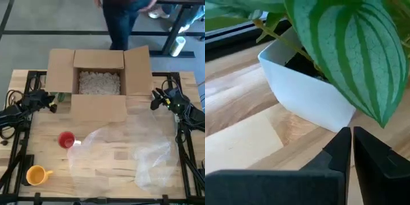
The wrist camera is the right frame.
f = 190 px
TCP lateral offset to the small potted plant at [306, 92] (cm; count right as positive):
-3.3
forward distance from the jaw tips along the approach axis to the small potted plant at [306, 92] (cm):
4.1
